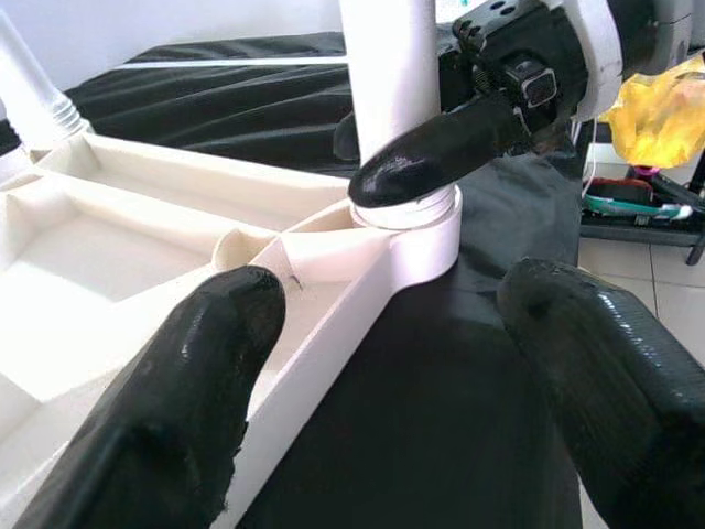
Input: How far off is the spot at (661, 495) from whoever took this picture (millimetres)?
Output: Around 59 millimetres.
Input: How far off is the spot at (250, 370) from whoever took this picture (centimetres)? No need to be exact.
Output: 8 centimetres, roughly.
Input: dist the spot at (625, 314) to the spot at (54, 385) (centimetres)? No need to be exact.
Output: 22 centimetres or so.
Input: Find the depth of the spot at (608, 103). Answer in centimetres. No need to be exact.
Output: I'd estimate 18 centimetres.
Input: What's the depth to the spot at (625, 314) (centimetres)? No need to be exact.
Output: Around 7 centimetres.
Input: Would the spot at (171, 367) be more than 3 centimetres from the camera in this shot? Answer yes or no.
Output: Yes
